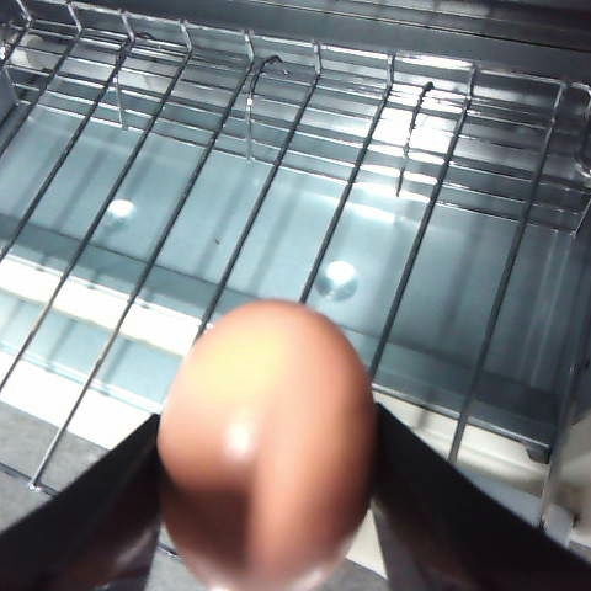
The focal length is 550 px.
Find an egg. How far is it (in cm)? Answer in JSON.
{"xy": [267, 440], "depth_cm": 8.4}
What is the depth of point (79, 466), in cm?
21.8
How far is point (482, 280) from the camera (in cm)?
20.6
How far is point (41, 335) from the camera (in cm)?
21.2
